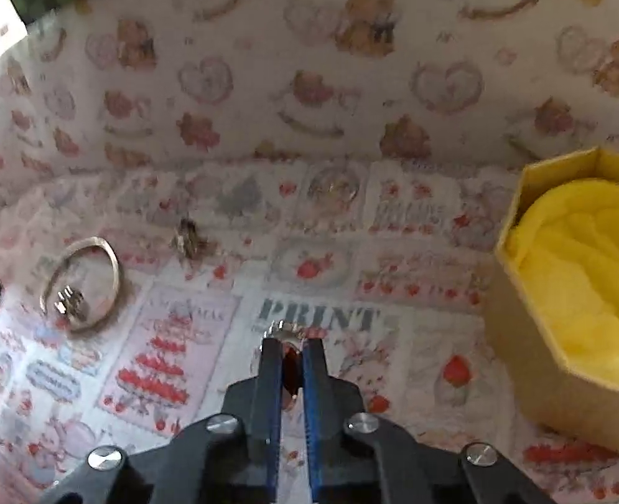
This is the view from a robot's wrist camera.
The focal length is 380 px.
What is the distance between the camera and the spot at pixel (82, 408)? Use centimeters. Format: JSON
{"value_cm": 14.7}
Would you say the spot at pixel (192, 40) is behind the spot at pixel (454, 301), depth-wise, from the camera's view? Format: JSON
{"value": true}
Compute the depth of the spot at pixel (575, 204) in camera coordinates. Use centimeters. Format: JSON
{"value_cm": 13.8}
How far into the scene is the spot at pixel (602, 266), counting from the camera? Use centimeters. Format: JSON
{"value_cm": 12.4}
